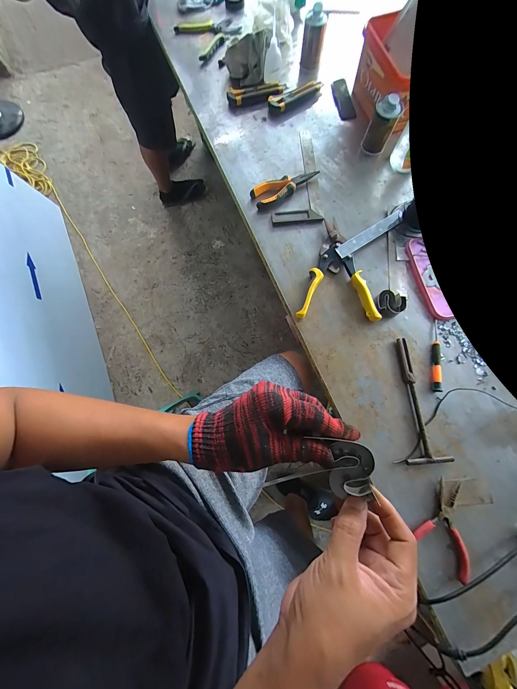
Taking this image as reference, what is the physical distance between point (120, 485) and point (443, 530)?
0.523 m

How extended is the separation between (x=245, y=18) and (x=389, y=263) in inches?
31.69

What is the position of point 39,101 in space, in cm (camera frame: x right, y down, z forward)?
(-129.5, -143.8, 157.5)

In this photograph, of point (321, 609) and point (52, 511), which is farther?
point (52, 511)

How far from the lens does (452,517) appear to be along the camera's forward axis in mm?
440

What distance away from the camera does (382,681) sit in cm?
90.9

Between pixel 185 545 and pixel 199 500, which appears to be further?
pixel 199 500

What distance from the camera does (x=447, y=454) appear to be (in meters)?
0.468

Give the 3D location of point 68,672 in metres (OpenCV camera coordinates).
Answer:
(-0.129, 0.222, 0.180)

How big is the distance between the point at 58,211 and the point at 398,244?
1611 millimetres

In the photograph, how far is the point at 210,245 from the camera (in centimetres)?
138.6

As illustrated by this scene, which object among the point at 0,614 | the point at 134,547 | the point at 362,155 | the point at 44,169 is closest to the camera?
the point at 0,614

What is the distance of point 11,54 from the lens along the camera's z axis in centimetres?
155.1

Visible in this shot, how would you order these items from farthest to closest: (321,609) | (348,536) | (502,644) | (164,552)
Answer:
(502,644) > (164,552) > (348,536) > (321,609)

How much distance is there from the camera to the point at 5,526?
0.193 metres

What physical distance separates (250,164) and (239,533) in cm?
74.2

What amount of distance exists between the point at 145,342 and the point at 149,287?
0.286 meters

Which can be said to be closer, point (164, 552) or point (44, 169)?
point (164, 552)

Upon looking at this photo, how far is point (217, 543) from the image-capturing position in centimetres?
38.8

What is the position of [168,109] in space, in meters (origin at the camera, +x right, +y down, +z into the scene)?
(-0.367, -0.960, 1.088)

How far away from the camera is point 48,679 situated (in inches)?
6.70

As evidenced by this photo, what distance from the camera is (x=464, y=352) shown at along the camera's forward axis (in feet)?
1.676

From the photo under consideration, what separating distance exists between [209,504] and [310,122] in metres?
0.844
